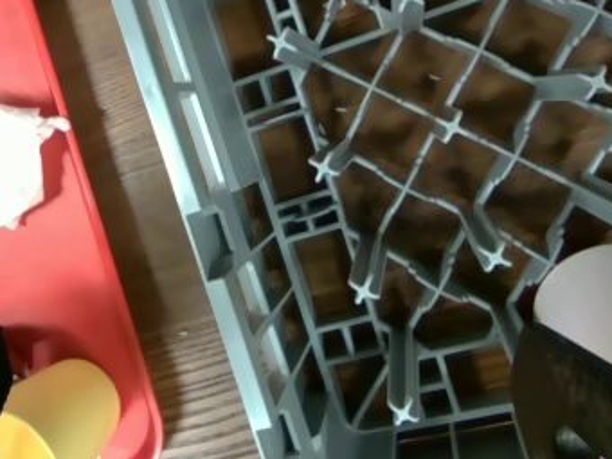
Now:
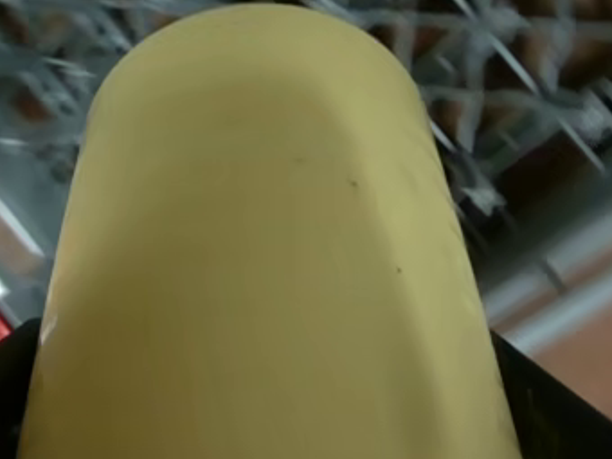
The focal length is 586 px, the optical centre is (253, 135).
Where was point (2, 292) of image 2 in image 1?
[191, 209]
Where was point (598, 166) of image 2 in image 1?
out of view
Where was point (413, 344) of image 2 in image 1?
out of view
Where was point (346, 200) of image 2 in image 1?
out of view
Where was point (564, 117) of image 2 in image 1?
out of view
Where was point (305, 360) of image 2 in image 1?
out of view
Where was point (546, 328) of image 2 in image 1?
out of view
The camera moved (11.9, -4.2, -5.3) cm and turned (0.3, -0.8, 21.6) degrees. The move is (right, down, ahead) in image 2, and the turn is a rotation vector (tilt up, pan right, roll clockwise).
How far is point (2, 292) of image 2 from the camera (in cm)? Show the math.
Same point in image 1: (191, 209)
Lens distortion: small
Without the rotation = (191, 209) rotated by (-0.3, 0.8, -21.6) degrees = (231, 228)
Disparity in x = 231 - 2 = 229 px
Pixels from centre = 231 - 253 = -22 px
Depth = (focal length × move right - pixels from centre × move ahead) / disparity = (586 × 11.9 - (-22) × (-5.3)) / 229 = (6973.4 - 116.6) / 229 = 6856.8 / 229 = 29.9 cm
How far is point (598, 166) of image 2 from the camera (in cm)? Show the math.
Same point in image 1: out of view, so can't triangulate
Estimated depth ≈ 30.4 cm
